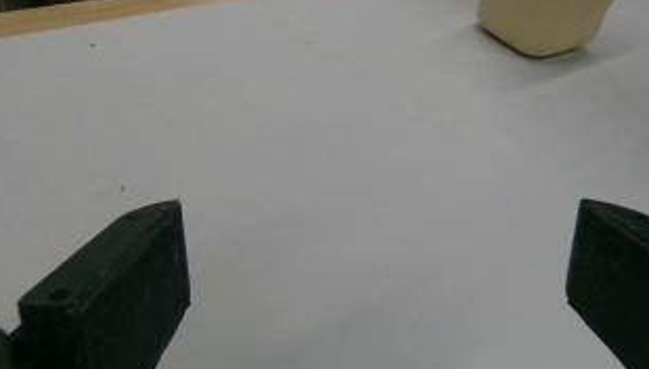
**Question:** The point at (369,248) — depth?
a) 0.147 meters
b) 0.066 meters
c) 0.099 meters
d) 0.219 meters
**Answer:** d

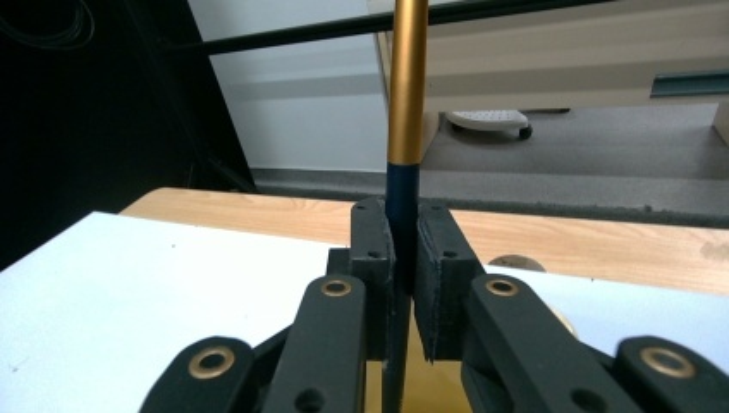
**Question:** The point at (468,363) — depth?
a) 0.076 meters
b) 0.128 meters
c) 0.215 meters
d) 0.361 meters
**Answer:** a

